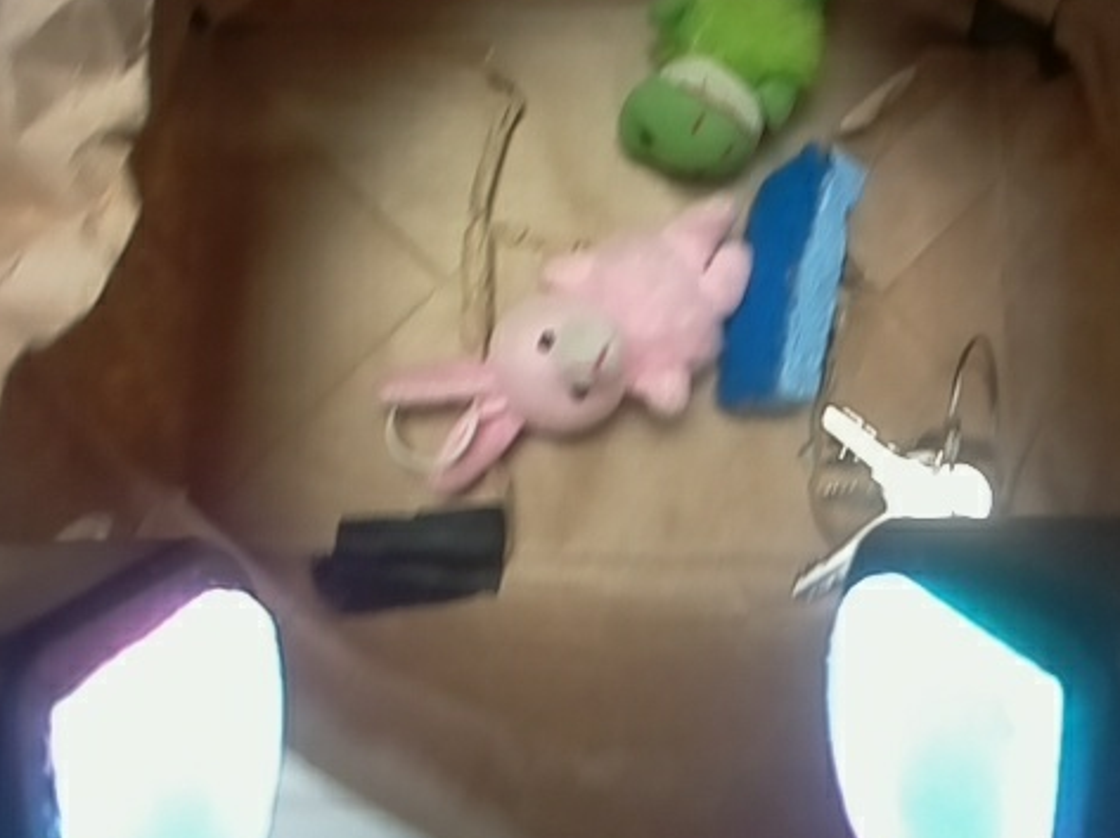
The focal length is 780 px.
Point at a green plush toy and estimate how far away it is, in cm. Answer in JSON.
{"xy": [718, 67], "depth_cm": 21.7}
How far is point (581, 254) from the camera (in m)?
0.22
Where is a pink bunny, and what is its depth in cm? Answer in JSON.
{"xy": [583, 353], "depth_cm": 19.5}
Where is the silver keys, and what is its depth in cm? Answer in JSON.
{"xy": [908, 481], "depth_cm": 22.8}
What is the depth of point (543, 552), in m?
0.23
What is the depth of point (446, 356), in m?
0.24
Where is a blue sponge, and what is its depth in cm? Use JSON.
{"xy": [787, 282], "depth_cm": 21.1}
